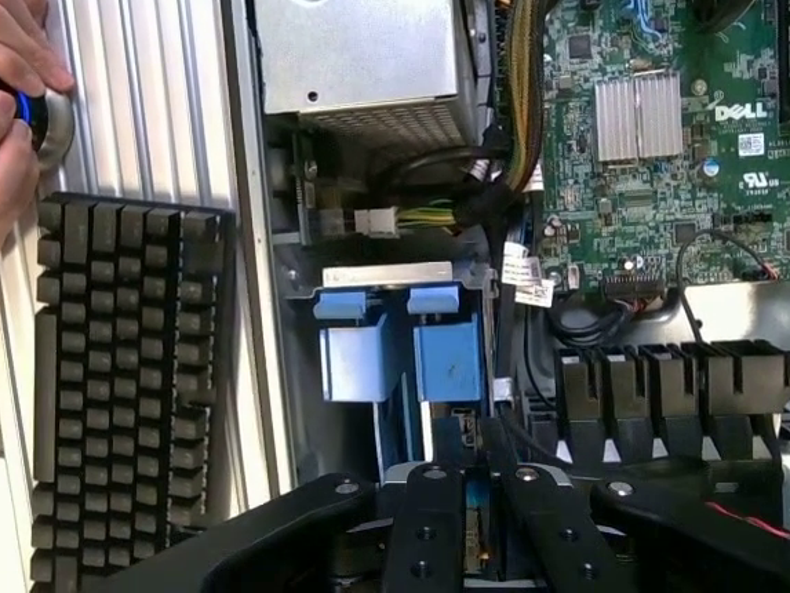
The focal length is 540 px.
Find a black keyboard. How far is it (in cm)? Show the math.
Location: (135, 283)
Endpoints: (36, 392), (222, 396)
Size in pixels = sqrt((222 - 36)^2 + (396 - 392)^2) = 186 px
Actual size ≈ 12.3 cm
Depth = focal length * actual size / size in pixels = 540 * 12.3 / 186 = 35.7 cm
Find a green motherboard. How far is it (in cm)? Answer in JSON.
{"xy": [770, 178], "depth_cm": 29.3}
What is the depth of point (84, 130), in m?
0.366
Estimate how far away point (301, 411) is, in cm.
19.3
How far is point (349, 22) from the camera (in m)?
0.168
